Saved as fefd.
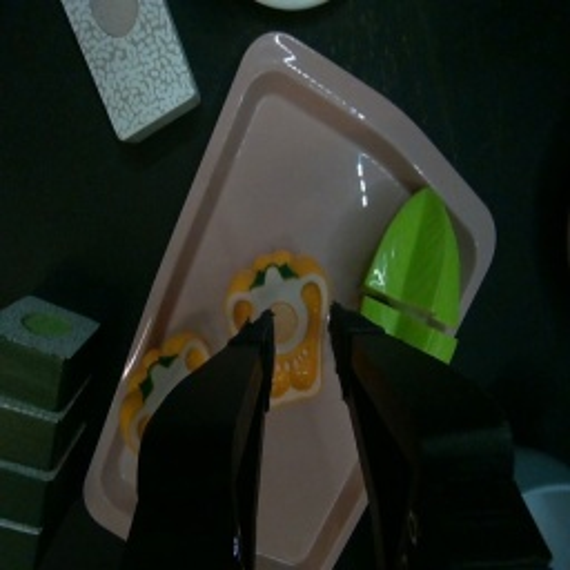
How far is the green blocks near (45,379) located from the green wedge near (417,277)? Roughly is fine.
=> 170 mm
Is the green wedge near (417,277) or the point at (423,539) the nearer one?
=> the point at (423,539)
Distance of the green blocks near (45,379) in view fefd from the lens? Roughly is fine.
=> 151 mm
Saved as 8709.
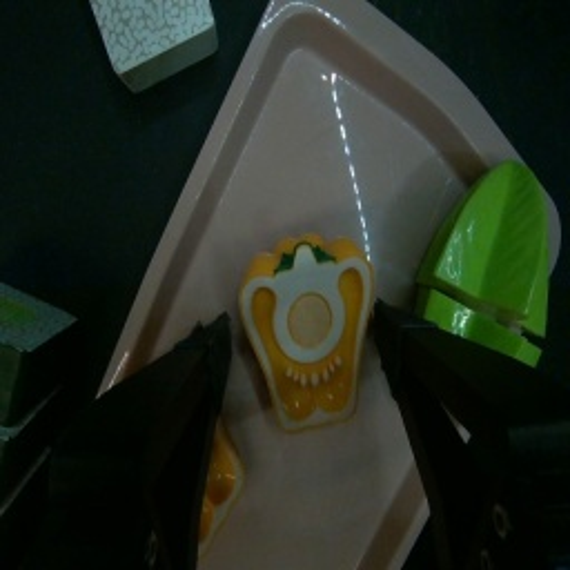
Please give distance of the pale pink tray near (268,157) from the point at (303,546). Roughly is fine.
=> 138 mm
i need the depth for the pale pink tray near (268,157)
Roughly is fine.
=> 149 mm
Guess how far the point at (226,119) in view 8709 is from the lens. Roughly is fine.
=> 137 mm
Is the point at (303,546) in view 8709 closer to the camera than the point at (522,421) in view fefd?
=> yep
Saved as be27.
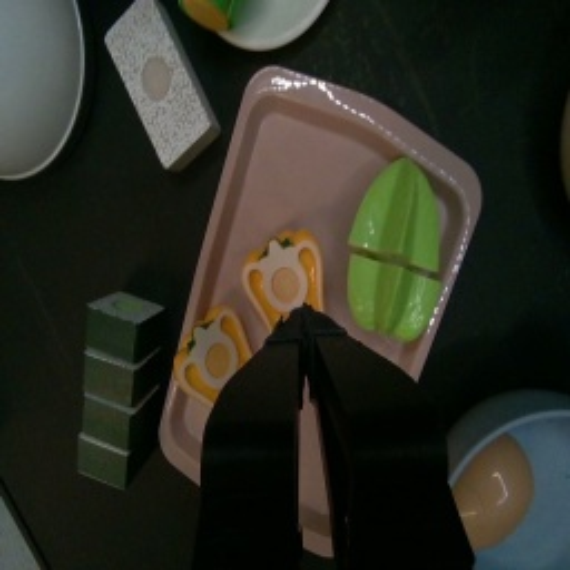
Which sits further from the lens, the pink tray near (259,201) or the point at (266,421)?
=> the pink tray near (259,201)
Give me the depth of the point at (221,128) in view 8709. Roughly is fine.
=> 137 mm
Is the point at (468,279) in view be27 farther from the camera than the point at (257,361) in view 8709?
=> yep
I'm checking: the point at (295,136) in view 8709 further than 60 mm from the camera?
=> yep
